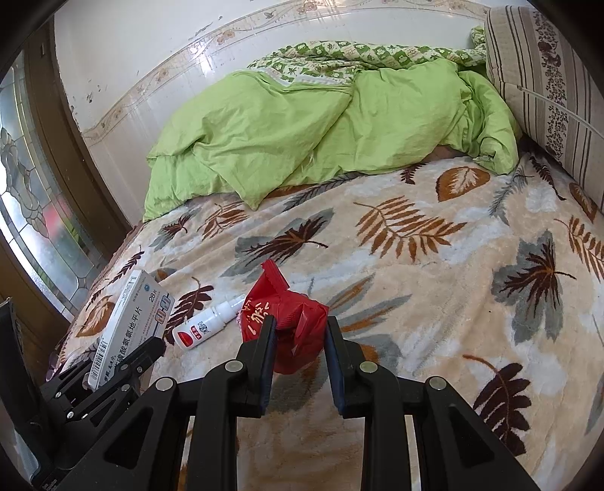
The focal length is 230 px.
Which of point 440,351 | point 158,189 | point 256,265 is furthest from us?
point 158,189

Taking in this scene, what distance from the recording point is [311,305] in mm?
129

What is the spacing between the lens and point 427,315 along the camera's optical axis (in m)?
0.19

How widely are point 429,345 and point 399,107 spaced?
1.525 ft

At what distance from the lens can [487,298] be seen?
168 millimetres

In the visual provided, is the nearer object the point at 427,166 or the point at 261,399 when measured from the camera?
the point at 261,399

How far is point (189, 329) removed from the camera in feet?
0.75

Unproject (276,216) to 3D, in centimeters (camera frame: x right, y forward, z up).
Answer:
(-3.7, 40.0, 7.7)

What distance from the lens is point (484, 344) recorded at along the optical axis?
14.2 centimetres

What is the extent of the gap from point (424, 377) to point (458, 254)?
5.97 inches

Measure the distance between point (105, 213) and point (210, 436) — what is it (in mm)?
1201

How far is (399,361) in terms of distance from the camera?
167 mm

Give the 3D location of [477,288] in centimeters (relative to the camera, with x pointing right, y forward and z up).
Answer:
(17.2, 17.2, -2.6)

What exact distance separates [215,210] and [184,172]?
0.14 meters

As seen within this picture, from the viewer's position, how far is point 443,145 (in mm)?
417

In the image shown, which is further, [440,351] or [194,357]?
[194,357]

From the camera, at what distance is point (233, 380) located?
0.235ft

